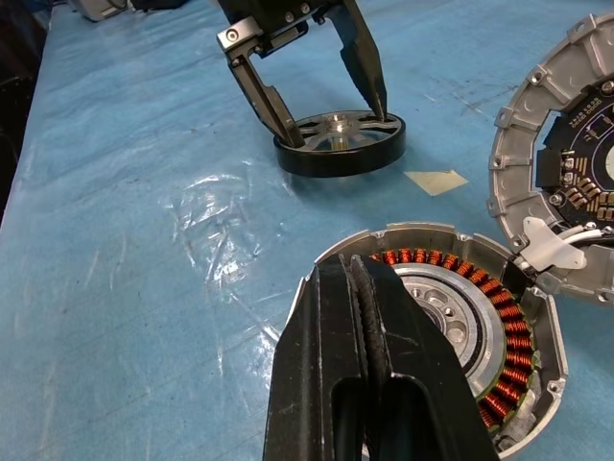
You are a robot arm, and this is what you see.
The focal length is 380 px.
1. I'd like the distance from the camera to the spot at column 245, row 33. I need it in meters. Return JSON.
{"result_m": 0.201}
2. Guess how far the spot at column 342, row 284 is from the lens. I need it in meters. Return JSON.
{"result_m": 0.080}
3. What is the Euclidean distance between the spot at column 342, row 284 and the spot at column 245, row 33? I need it in meters. Return JSON.
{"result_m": 0.175}
4. Which is more close to camera, the spot at column 146, row 283 or the spot at column 469, row 286? Return JSON.
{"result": "spot at column 469, row 286"}
